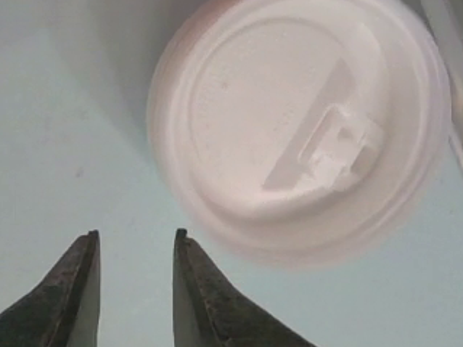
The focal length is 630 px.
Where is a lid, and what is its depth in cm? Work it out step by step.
Location: (301, 92)
Endpoints: (150, 120), (449, 120)
Size in pixels = 449 − 150 = 299 px
Actual size ≈ 9.8 cm
Distance from the camera = focal length × actual size / size in pixels = 630 × 9.8 / 299 = 20.6 cm
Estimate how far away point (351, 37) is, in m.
0.20
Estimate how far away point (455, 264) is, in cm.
27.2
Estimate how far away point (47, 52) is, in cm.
21.9
